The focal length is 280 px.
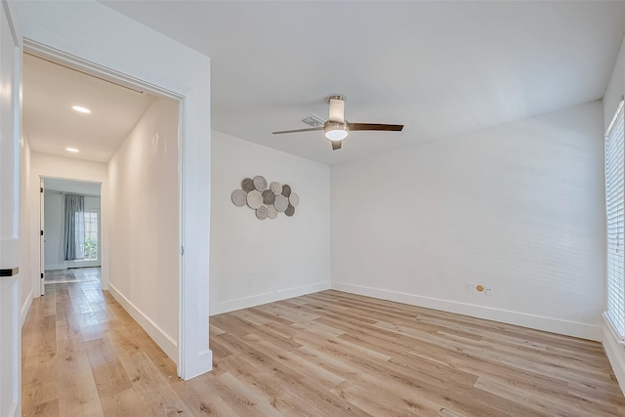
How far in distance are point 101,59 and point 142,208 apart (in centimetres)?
187

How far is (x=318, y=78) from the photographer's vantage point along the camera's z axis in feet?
8.02

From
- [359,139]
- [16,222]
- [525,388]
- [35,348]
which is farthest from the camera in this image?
[359,139]

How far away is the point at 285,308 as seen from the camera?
13.1ft

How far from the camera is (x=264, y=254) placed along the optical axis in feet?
14.1

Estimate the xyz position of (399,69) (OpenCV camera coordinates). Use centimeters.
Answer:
(71, -113, 231)

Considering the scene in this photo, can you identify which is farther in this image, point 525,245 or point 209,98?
point 525,245

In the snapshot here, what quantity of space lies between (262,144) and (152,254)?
7.15ft

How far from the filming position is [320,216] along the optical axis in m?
5.23

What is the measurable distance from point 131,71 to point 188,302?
163 cm

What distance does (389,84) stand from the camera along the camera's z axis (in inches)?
100.0

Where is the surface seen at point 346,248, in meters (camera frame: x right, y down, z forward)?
(0.60, 0.72, 5.07)

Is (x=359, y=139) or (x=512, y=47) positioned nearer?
(x=512, y=47)

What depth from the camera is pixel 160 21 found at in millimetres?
1843

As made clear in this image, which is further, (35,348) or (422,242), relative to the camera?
(422,242)

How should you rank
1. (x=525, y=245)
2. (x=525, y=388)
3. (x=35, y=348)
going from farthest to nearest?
(x=525, y=245)
(x=35, y=348)
(x=525, y=388)

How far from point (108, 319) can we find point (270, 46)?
363cm

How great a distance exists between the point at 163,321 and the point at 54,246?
8.83 metres

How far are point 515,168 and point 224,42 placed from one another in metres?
3.37

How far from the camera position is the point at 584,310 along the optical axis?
286 centimetres

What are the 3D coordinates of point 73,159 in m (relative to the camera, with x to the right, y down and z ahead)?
(-4.27, -0.87, 5.05)

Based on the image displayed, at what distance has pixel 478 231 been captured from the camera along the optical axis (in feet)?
11.8

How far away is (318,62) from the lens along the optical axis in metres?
2.21
